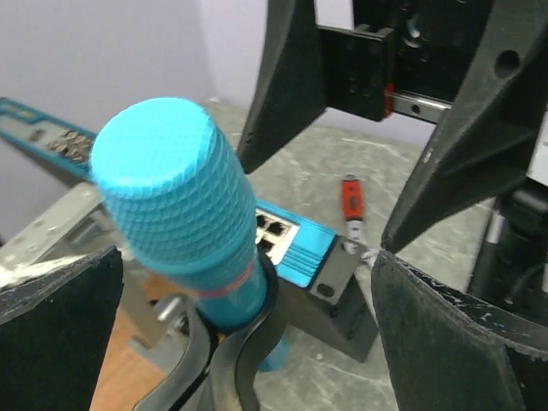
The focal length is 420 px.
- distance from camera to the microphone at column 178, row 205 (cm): 11.2
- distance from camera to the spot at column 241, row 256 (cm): 14.3
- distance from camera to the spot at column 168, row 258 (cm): 12.6
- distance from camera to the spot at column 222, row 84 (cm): 108.1
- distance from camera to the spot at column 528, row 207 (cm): 51.5
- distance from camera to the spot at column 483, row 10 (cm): 17.6
